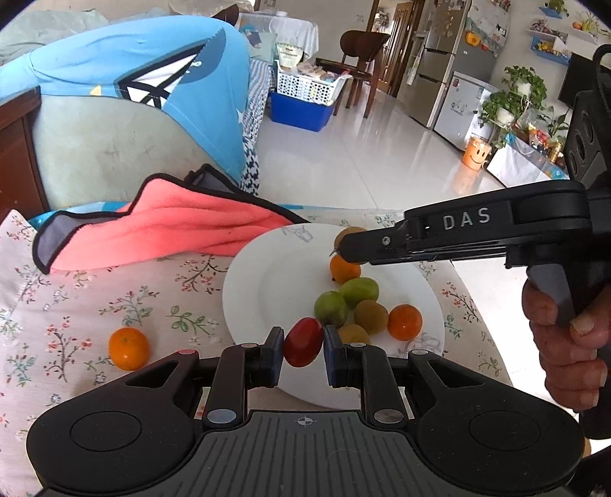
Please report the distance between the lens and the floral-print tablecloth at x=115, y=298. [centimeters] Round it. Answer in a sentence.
The camera's distance to the floral-print tablecloth at x=115, y=298 comes out to 22 centimetres.
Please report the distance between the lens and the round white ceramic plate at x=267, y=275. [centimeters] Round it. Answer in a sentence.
The camera's distance to the round white ceramic plate at x=267, y=275 comes out to 26 centimetres.
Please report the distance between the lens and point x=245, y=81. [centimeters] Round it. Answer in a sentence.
The camera's distance to point x=245, y=81 comes out to 28 centimetres.
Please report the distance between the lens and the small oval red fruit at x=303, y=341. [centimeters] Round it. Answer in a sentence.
The camera's distance to the small oval red fruit at x=303, y=341 comes out to 14 centimetres.
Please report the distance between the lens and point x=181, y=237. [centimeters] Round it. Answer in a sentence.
The camera's distance to point x=181, y=237 comes out to 27 centimetres.
